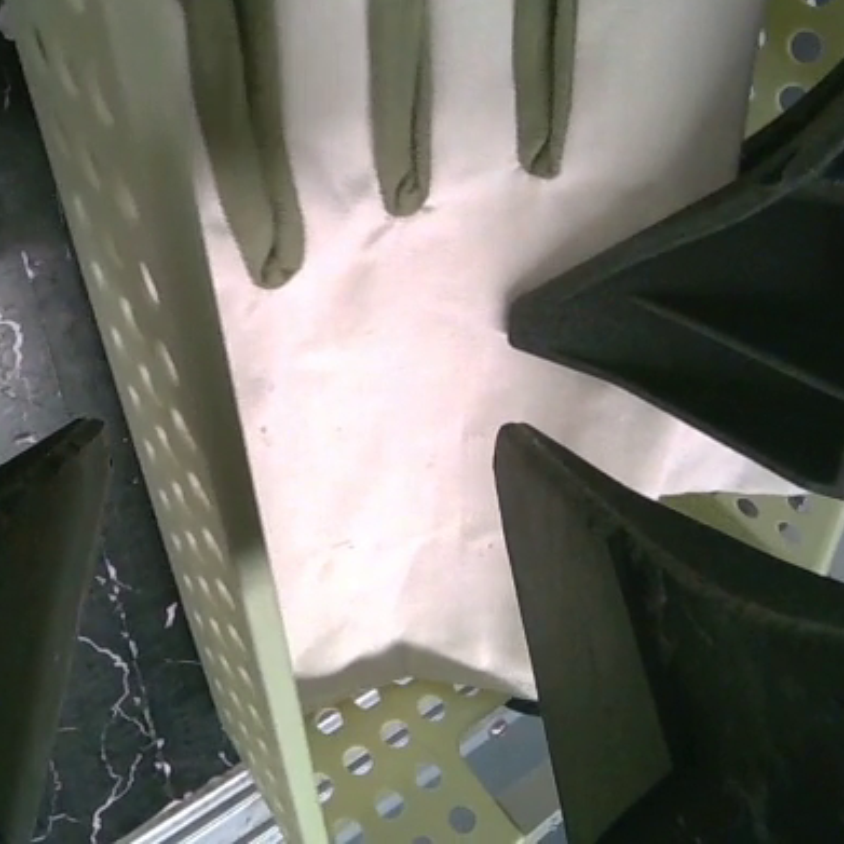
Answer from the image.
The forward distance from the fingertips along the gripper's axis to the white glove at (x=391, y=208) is 6.1 centimetres.
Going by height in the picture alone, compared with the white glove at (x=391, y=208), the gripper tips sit lower.
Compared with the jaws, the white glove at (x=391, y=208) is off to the right.
